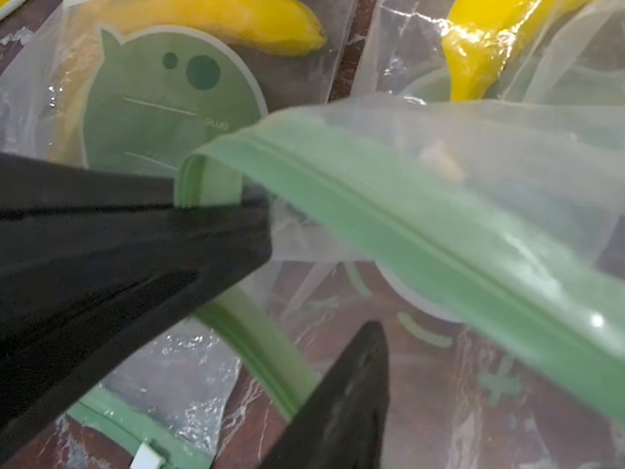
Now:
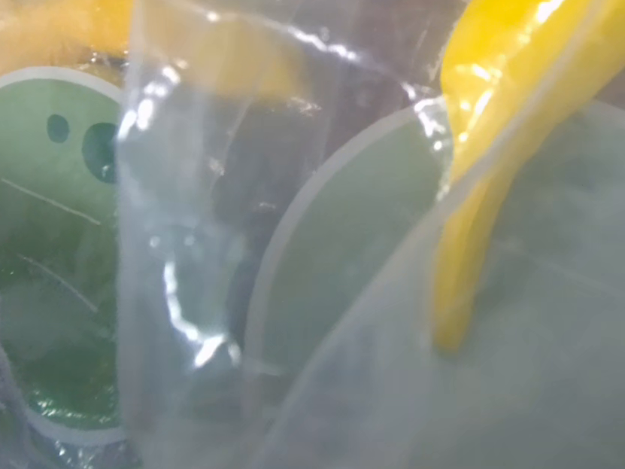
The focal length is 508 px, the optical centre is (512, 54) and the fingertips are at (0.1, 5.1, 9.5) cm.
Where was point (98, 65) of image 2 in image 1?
[197, 25]
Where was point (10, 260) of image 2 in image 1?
[118, 157]
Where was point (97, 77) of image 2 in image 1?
[199, 31]
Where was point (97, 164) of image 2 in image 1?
[195, 79]
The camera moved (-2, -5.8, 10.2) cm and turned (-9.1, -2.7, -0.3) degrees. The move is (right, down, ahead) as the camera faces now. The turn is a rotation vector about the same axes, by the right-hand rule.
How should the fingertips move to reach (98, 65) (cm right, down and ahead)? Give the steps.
In image 1: (197, 25)
Lens distortion: small
Without the rotation = (197, 25) rotated by (9.1, 2.7, 0.3) degrees = (223, -57)
Disparity in x = 223 − 98 = 125 px
Pixels from centre = 223 − 512 = -289 px
Depth = (focal length × move right − pixels from centre × move ahead) ÷ disparity = (508 × (-2) − (-289) × 10.2) ÷ 125 = (-1016 − (-2947.8)) ÷ 125 = 1931.8 ÷ 125 = 15.5 cm
Right of the camera = (x − centre x) × depth ÷ focal length = (98 − 512) × 15.5 ÷ 508 = -12.6 cm
Down from the camera = (y − centre y) × depth ÷ focal length = (65 − 54) × 15.5 ÷ 508 = 0.3 cm
From the fingertips = (right, down, depth) − fingertips = (-12.6, 0.3, 15.5) − (0.1, 5.1, 9.5) = (-12.7, -4.8, 6.0) cm
Would closing now pinch that exact spot? no
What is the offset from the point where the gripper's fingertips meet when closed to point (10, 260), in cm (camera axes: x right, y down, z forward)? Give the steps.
In image 1: (118, 157)
Lens distortion: small
Without the rotation = (118, 157) rotated by (9.1, 2.7, 0.3) degrees = (161, 71)
Disparity in y = 71 − 260 = -189 px
Pixels from centre = 71 − 54 = 17 px
Depth = (focal length × move down − pixels from centre × move ahead) ÷ disparity = (508 × (-5.8) − 17 × 10.2) ÷ (-189) = (-2946.4 − 173.4) ÷ (-189) = -3119.8 ÷ (-189) = 16.5 cm
Right of the camera ≈ -16.3 cm
Down from the camera ≈ 6.3 cm
From the fingertips = (right, down, depth) − fingertips = (-16.3, 6.3, 16.5) − (0.1, 5.1, 9.5) = (-16.4, 1.2, 7.0) cm
Would closing now pinch that exact spot? no
